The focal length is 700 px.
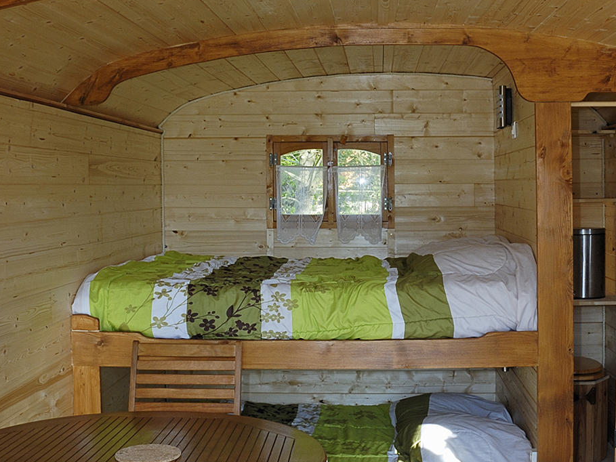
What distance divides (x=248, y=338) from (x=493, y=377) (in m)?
2.32

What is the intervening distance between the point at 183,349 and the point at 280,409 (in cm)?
148

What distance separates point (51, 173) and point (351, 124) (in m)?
2.39

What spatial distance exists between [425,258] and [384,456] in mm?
1146

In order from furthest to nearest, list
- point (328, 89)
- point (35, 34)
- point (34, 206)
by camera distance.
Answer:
point (328, 89)
point (34, 206)
point (35, 34)

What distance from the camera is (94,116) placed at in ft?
13.5

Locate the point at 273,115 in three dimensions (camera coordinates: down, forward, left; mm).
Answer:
(-885, 5345, 262)

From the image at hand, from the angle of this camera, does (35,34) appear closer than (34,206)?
Yes

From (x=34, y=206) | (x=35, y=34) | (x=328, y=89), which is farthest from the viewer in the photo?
(x=328, y=89)

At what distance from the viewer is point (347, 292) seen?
368 centimetres

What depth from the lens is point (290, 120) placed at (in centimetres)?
533

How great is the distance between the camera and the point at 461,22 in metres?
3.35

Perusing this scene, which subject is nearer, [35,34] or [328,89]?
[35,34]

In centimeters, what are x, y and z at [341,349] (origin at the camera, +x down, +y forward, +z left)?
(60, 363, -18)

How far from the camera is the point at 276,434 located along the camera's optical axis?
8.42 ft

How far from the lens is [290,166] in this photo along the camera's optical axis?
5.37 m

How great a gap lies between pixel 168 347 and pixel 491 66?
9.26 feet

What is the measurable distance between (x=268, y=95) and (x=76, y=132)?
181cm

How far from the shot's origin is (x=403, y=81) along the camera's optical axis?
5228 millimetres

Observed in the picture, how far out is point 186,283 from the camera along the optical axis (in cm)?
380

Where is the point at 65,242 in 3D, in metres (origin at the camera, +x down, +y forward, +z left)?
(0.05, 3.76, 1.26)

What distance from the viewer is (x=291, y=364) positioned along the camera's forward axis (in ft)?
12.0
